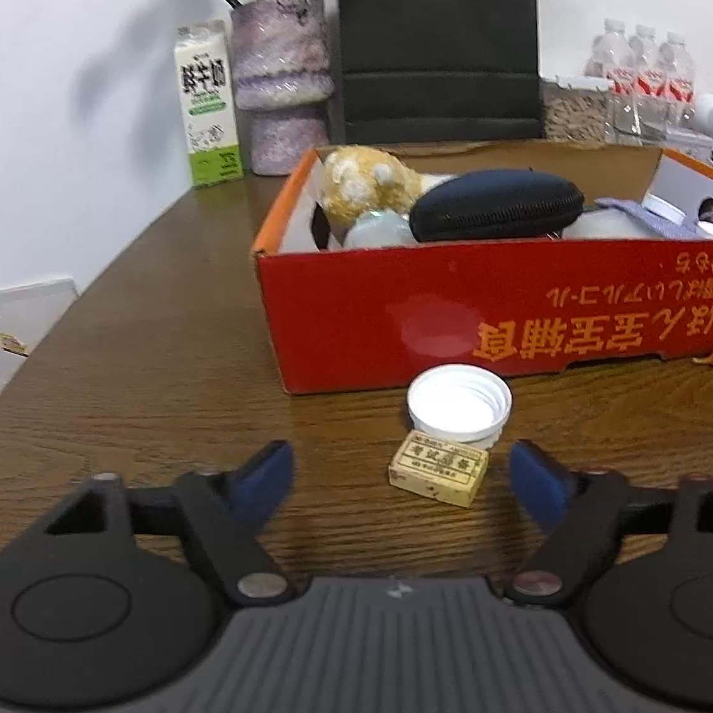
Q1. I need the length of the small yellowish printed box at pixel (x=440, y=471).
A1. 34 mm.

Q2. How much jaw opening does the small yellowish printed box at pixel (x=440, y=471) require?
A2. 23 mm.

Q3. Distance from the red cardboard box at pixel (x=532, y=314) to the milk carton at pixel (x=207, y=106)?
A3. 558 mm.

Q4. Give me the direct distance from the small yellowish printed box at pixel (x=440, y=471) to the white screw cap at pixel (x=459, y=402).
A4. 35 mm.

Q5. For this photo, is the red cardboard box at pixel (x=532, y=314) or the milk carton at pixel (x=207, y=106) closer to the camera?
A5. The red cardboard box.

